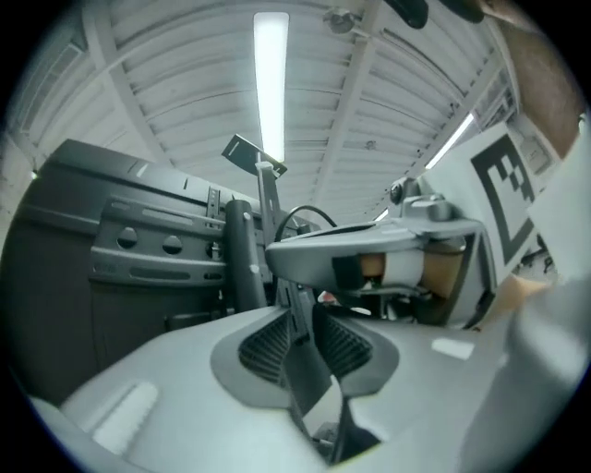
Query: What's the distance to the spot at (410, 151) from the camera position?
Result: The camera is 1.78 m from the spot at (410, 151).
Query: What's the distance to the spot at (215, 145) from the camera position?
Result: The camera is 1.24 m from the spot at (215, 145).
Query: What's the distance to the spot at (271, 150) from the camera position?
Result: The camera is 1.11 m from the spot at (271, 150).
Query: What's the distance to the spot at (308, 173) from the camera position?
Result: The camera is 1.96 m from the spot at (308, 173).
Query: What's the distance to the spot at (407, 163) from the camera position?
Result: The camera is 2.04 m from the spot at (407, 163).
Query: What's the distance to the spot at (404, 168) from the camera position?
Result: The camera is 2.18 m from the spot at (404, 168).
